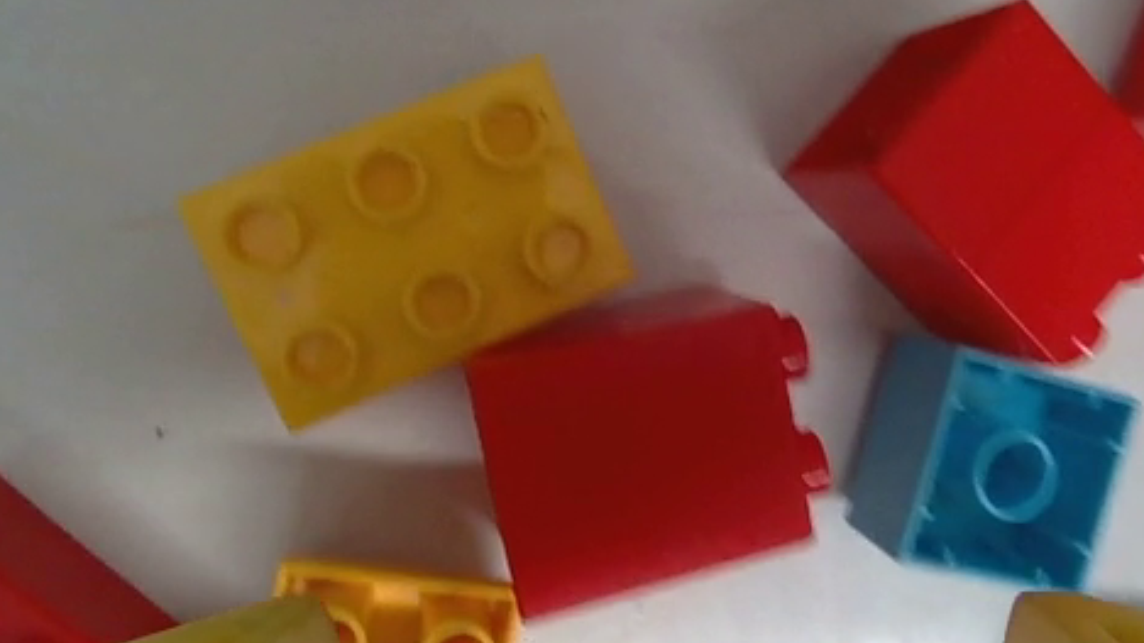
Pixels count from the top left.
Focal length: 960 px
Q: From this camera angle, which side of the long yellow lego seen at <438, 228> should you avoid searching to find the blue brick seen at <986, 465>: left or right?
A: left
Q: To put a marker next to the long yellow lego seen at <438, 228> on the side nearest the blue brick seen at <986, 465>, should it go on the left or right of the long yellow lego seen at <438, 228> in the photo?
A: right
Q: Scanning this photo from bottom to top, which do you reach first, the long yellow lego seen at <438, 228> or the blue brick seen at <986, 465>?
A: the blue brick
